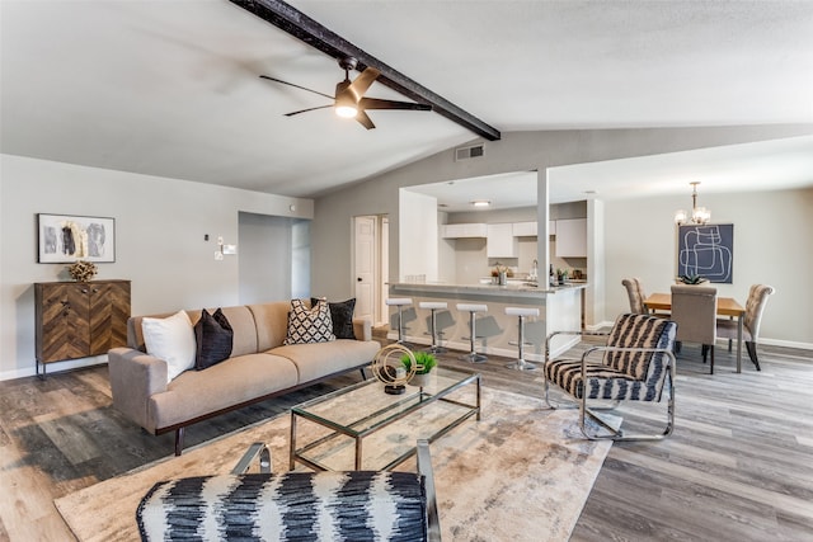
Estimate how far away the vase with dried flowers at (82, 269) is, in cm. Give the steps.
Endpoints: (67, 270), (97, 270)
Actual size ~ 35.2 cm
Apparent size = 97 - 67 = 30 px
Focal length ~ 400 px
Depth = focal length * actual size / apparent size = 400 * 35.2 / 30 = 469.3 cm
